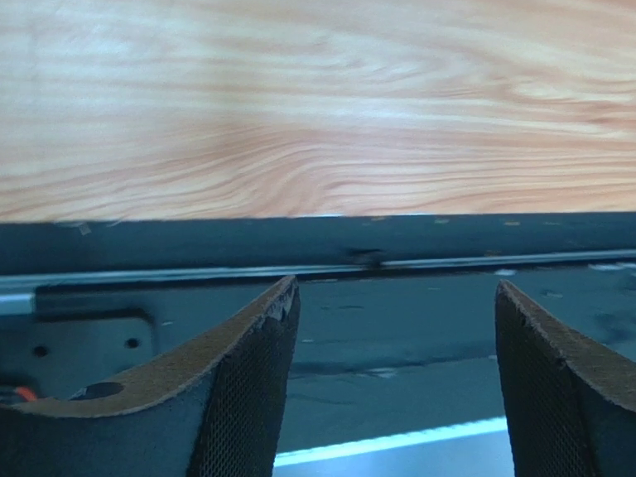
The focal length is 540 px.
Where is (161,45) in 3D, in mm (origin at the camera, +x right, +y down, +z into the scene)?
(-67, -84, 244)

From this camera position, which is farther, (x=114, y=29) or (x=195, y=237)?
(x=195, y=237)

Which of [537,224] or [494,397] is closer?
[537,224]

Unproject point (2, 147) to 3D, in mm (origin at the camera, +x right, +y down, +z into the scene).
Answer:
(-133, -39, 249)

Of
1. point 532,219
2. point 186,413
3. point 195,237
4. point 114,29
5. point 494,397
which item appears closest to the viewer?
point 186,413

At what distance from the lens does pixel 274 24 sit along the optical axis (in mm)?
248

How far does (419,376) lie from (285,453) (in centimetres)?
9.5

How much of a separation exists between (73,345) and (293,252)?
118mm

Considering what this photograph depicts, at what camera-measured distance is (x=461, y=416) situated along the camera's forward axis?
360 mm

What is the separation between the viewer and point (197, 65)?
0.249 meters

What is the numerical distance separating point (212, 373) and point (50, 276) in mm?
231

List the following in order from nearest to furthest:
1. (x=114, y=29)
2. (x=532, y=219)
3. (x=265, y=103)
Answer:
1. (x=114, y=29)
2. (x=265, y=103)
3. (x=532, y=219)

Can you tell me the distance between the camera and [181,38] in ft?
0.800

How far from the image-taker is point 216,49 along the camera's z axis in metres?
0.248

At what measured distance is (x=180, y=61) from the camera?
0.248 meters

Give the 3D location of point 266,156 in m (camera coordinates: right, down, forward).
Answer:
(-0.025, -0.040, 0.272)

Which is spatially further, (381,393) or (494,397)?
(494,397)

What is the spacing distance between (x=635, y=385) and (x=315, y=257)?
245 millimetres

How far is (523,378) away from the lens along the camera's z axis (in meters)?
0.108

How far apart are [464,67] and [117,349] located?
0.754ft

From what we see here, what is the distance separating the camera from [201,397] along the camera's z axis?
8.0 cm

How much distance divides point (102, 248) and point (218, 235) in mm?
55

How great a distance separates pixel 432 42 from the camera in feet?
0.864
